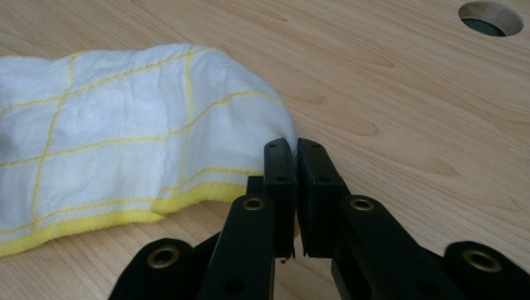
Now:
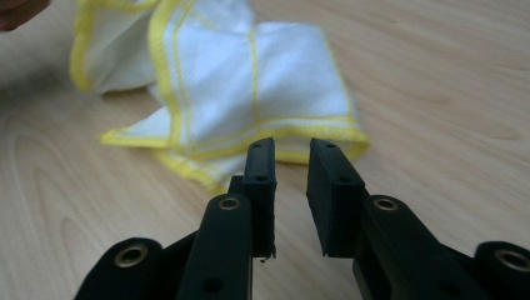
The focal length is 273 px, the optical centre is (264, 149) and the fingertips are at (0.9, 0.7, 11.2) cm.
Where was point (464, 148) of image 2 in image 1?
[331, 147]
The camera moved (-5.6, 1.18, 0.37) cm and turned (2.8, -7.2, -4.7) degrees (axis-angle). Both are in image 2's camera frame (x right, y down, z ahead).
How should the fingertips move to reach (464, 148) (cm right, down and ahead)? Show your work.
Match in image 1: (331, 147)
Lens distortion: small
With the camera's turn undone = (331, 147) rotated by (-2.8, 7.2, 4.7) degrees = (368, 168)
Parallax in x = 368 - 464 = -96 px
Pixels from centre = 368 - 264 = 104 px
Depth = (focal length * move right - pixels from centre * move ahead) / parallax = (273 * (-5.6) - 104 * 0.37) / (-96) = (-1528.8 - 38.48) / (-96) = -1567.28 / (-96) = 16.3 cm
Right of the camera ~ 12.1 cm
Down from the camera ~ -0.1 cm
Offset = (right, down, depth) - fingertips = (12.1, -0.1, 16.3) - (0.9, 0.7, 11.2) = (11.2, -0.8, 5.1) cm
Would closing now pinch that exact spot? no
